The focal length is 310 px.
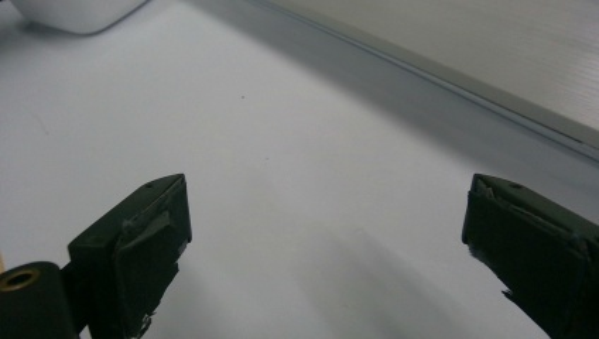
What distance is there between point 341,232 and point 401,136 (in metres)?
0.07

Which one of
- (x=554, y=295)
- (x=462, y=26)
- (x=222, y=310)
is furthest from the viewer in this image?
(x=462, y=26)

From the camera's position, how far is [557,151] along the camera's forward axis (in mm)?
158

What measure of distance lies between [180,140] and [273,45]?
0.11m

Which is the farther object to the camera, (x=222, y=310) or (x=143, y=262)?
(x=222, y=310)

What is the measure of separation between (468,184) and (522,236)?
0.09m

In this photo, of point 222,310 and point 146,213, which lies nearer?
point 146,213

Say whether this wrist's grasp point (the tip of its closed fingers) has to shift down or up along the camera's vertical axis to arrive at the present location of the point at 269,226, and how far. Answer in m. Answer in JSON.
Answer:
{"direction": "down", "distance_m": 0.022}

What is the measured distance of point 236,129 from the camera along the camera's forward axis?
0.19 m

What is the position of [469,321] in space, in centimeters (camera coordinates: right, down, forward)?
(6.7, 6.0, 11.9)

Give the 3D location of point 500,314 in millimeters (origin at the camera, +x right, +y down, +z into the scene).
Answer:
(79, 57, 119)

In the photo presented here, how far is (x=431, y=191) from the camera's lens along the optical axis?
0.504 feet

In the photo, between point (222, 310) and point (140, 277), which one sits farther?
point (222, 310)

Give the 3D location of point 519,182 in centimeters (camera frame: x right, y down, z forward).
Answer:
(10.9, 0.7, 15.1)

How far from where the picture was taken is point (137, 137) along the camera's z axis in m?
0.20

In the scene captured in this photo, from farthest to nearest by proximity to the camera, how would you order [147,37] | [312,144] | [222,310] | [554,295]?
[147,37], [312,144], [222,310], [554,295]

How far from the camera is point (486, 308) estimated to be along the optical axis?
12.1cm

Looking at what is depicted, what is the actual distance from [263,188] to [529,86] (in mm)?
155

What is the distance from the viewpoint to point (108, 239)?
2.38 inches

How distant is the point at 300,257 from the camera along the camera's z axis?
142mm

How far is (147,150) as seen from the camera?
0.19m

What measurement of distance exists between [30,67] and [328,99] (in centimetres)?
25.7

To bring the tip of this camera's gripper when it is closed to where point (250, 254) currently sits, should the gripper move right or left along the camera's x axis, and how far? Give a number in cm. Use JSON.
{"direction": "left", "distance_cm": 3.1}

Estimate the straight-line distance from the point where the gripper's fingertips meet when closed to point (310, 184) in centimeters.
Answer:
5.2

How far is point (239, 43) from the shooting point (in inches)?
9.84

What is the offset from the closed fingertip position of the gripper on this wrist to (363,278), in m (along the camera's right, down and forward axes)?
(0.019, 0.041, 0.021)

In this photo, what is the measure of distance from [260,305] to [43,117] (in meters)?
0.21
